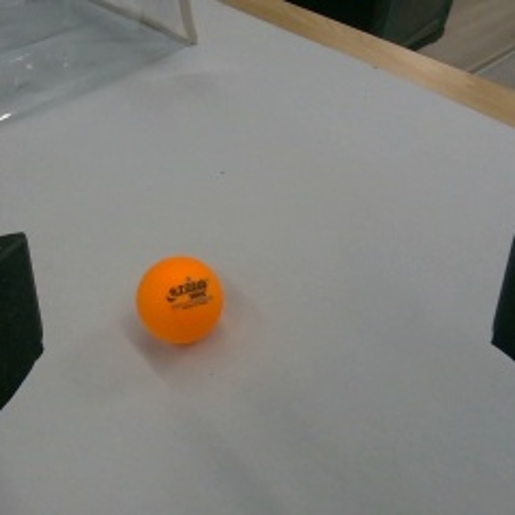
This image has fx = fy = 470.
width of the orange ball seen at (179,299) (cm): 3.9
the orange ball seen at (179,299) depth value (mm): 198
